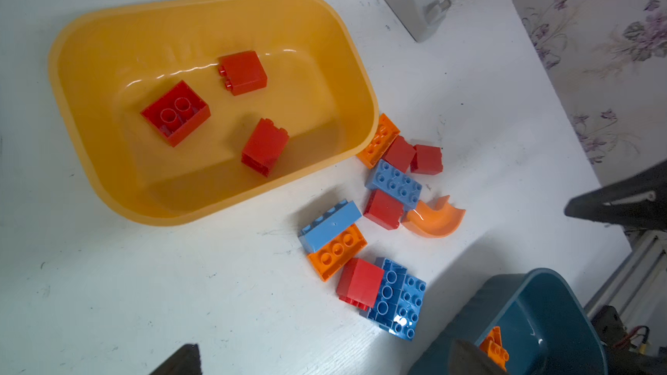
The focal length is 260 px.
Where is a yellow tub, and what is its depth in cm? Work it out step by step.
Position in the image: (124, 53)
Opposite edges: (73, 144), (348, 34)
Apparent span = √((348 − 73)² + (144 − 34)²) = 296 px
Real span ≈ 24.5 cm
Depth = focal length × real span / apparent span = 260 × 24.5 / 296 = 21.5 cm
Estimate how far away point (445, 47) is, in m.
0.398
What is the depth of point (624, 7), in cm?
42.7
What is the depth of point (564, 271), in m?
0.404
